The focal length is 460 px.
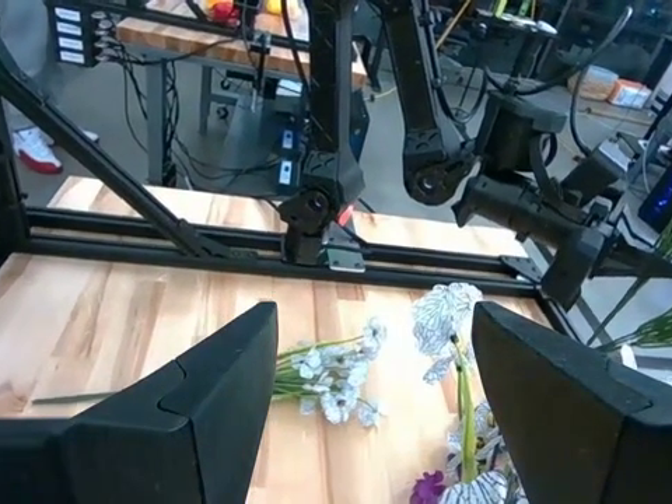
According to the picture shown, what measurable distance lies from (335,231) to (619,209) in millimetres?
371

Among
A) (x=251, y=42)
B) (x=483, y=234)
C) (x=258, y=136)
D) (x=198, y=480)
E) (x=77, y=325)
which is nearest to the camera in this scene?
(x=198, y=480)

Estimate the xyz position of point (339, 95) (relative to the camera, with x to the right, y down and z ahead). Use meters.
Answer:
(0.004, -0.173, 0.501)

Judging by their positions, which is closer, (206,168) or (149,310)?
(149,310)

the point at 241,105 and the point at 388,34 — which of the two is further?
the point at 241,105

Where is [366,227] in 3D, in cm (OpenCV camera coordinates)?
(5.1, -4.2, 76.6)

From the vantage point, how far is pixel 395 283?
65.6 cm

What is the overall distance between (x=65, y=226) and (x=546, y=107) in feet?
1.938

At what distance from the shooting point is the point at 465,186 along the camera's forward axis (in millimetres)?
486

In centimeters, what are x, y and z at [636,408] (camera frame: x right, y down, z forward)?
(4.0, 2.1, 6.0)

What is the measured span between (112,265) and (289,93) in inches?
88.83

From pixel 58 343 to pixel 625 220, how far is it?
58.1cm

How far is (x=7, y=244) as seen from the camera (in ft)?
1.793

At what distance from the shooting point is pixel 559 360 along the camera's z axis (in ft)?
0.246

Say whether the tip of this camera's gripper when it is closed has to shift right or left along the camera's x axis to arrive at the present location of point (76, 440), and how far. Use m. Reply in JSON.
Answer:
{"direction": "left", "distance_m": 0.031}

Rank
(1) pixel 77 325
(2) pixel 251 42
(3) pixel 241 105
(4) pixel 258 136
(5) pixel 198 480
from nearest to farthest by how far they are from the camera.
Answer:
(5) pixel 198 480
(1) pixel 77 325
(2) pixel 251 42
(4) pixel 258 136
(3) pixel 241 105

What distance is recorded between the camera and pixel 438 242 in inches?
30.45

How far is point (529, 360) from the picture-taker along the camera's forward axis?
0.081 m

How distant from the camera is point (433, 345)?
19.0cm

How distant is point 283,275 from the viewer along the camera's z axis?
0.623 m

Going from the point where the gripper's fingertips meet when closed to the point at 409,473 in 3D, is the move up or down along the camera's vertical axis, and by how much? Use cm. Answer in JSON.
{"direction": "down", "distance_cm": 19.7}

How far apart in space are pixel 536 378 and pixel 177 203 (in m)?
0.692

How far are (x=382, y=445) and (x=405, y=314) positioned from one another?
20.1 centimetres

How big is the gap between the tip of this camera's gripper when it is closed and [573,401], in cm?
4.7

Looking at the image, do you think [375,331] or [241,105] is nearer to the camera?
[375,331]

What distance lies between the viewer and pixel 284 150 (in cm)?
217.6

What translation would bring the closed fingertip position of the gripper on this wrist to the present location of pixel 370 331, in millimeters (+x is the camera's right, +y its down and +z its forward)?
(23, 61, 345)
